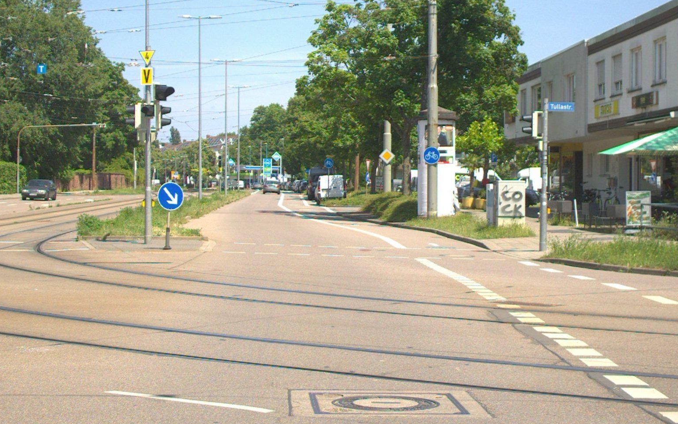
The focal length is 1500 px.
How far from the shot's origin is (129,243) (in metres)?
32.7

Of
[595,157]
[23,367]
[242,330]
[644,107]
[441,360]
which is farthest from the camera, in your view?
[595,157]

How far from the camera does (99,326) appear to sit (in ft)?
48.8

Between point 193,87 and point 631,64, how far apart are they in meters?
24.8

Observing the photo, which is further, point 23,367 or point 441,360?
point 441,360

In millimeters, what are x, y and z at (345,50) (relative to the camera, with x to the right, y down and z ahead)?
(271, -6941, 65041)

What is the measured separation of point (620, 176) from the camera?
6470 centimetres

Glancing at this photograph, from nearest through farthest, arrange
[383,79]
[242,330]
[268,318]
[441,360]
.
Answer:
[441,360] < [242,330] < [268,318] < [383,79]

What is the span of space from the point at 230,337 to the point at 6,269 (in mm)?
10650

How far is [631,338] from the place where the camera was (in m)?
14.5

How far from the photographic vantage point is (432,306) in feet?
59.3

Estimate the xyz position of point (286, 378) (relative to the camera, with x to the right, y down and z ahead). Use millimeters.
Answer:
(-387, 1206, 10987)

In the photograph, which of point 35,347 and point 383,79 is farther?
point 383,79

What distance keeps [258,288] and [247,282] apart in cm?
76

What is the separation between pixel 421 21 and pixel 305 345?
4781 centimetres

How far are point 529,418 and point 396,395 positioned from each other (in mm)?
1272

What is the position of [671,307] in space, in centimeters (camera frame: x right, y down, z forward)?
(407, 116, 1852)

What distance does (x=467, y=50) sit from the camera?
5970 cm

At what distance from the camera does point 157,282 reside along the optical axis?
2136 cm

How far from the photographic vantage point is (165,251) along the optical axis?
30.3m

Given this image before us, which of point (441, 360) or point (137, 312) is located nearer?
point (441, 360)

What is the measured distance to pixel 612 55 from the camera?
189ft

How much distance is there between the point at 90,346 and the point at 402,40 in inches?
1871
